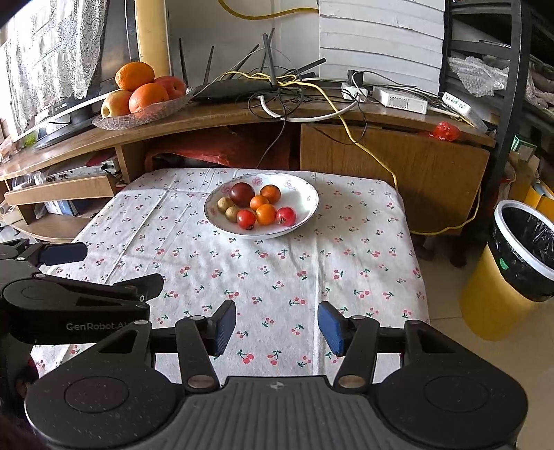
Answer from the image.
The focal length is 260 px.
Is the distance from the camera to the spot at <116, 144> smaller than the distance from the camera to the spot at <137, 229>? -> No
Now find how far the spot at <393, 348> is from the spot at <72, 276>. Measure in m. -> Roughly 0.437 m
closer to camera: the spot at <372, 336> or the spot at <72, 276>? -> The spot at <372, 336>
